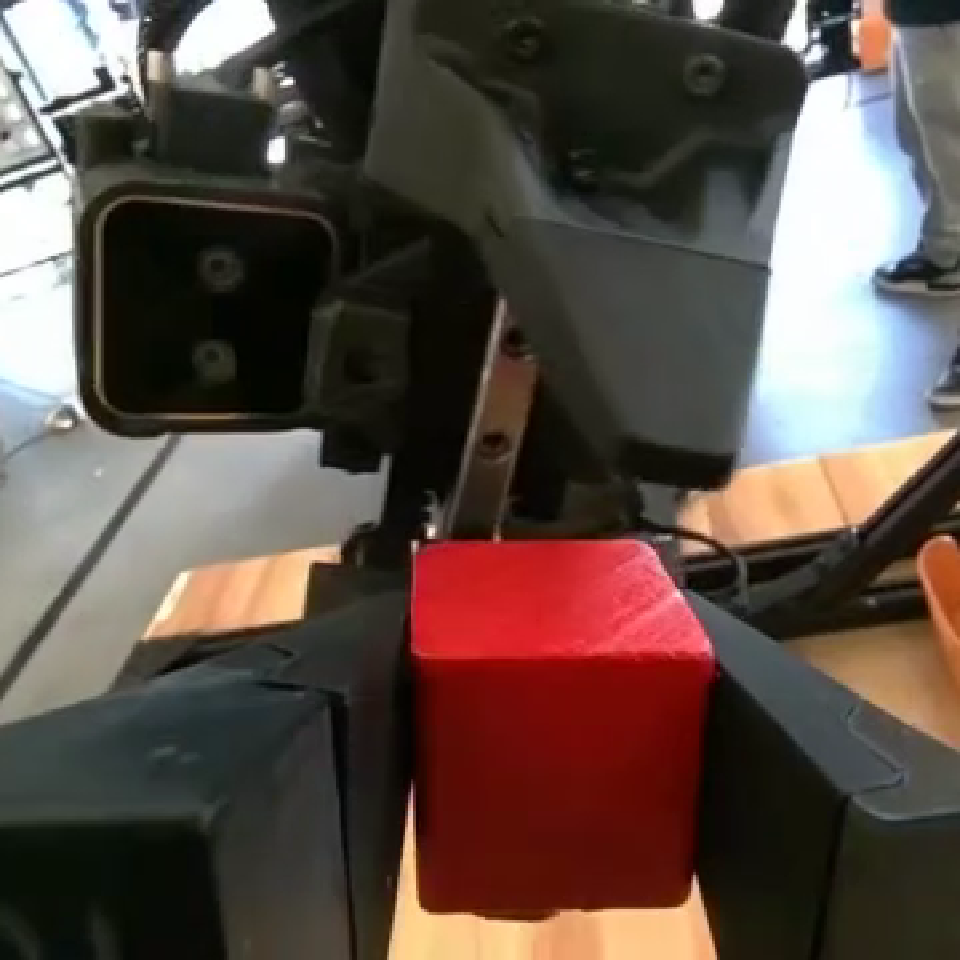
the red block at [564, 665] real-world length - 4.0 cm
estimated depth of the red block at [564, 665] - 8.4 cm
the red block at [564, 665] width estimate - 2.8 cm
